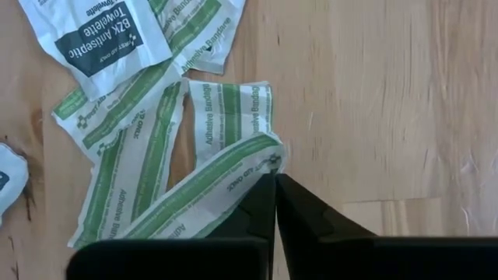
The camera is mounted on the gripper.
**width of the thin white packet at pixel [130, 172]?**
Somewhere near 1.2 in.

